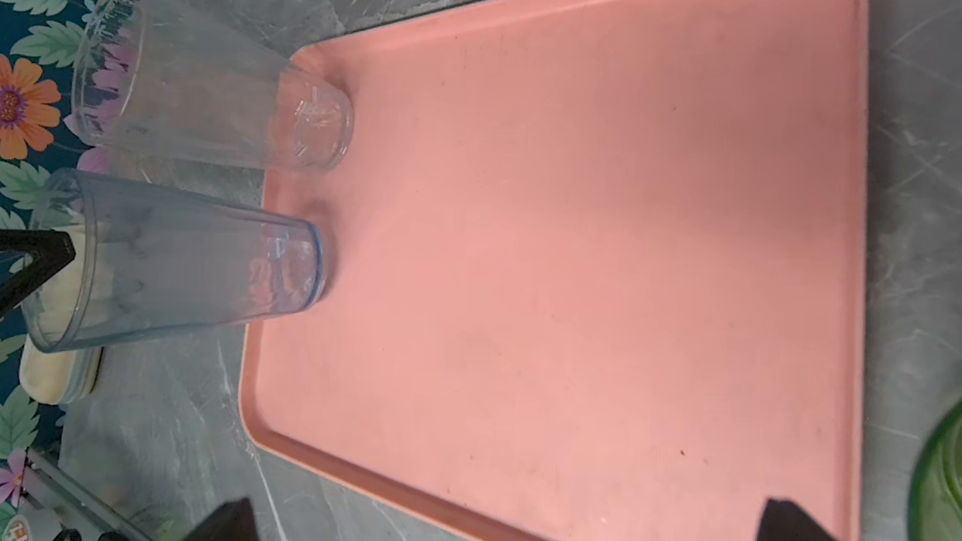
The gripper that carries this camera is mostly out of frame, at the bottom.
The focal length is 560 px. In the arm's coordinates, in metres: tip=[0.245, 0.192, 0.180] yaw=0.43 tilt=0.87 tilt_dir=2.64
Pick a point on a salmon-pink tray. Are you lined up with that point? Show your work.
Salmon-pink tray: at (568, 364)
Going straight down, the gripper lands at: (730, 419)
Gap right in the picture ≈ -0.074 m
Gap up in the picture ≈ 0.019 m
Picture right, in the arm's axes = (cos(yaw), sin(yaw)) = (cos(0.43), sin(0.43)) = (0.909, 0.417)
Picture up, in the arm's axes = (-sin(yaw), cos(yaw)) = (-0.417, 0.909)
Move = gap right × picture right + gap up × picture up = -0.074 × (0.909, 0.417) + 0.019 × (-0.417, 0.909) = (-0.075, -0.014) m
New position = tip + move = (0.245, 0.192) + (-0.075, -0.014) = (0.170, 0.178) m
Distance to move = √((-0.075)² + (-0.014)²) = 0.076 m
Lined up (within 0.02 m)? 0.076 ≥ 0.02, so no
